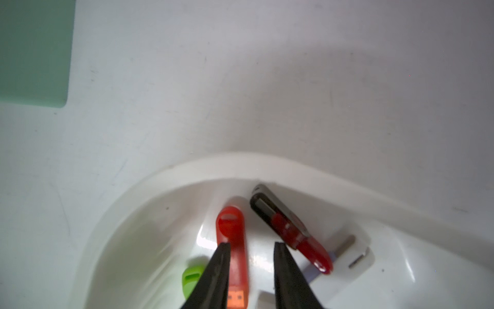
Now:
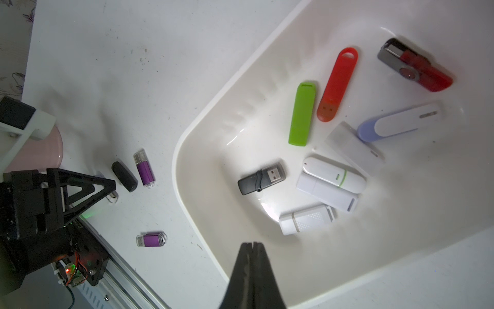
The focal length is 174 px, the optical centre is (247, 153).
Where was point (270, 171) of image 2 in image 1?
out of view
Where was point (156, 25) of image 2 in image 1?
out of view
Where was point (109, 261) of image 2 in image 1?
out of view
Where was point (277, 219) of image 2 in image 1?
out of view
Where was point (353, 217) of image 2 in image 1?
out of view
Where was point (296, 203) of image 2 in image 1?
out of view
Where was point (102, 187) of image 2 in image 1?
out of view
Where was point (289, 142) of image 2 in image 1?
out of view
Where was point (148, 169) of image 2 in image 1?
out of view
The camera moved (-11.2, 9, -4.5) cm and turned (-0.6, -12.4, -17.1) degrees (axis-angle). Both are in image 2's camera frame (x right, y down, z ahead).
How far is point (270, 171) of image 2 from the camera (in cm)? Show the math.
In image 1: out of view, so can't triangulate
Estimated depth ≈ 19.2 cm
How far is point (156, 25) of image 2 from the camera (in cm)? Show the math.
In image 1: out of view, so can't triangulate
Estimated depth ≈ 23.1 cm
